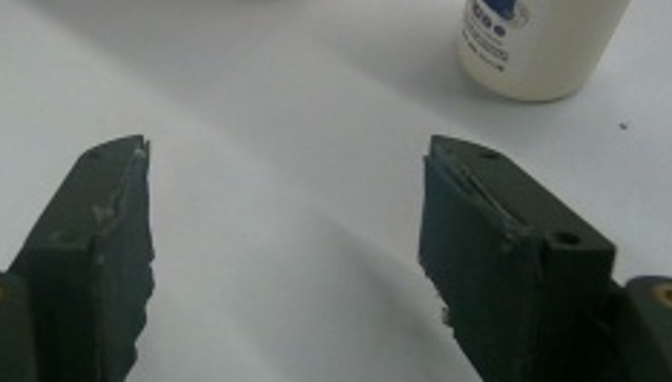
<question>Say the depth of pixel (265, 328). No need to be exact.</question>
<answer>12 cm</answer>
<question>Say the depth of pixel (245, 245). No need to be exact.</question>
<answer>13 cm</answer>
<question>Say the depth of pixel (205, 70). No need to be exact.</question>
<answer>16 cm</answer>
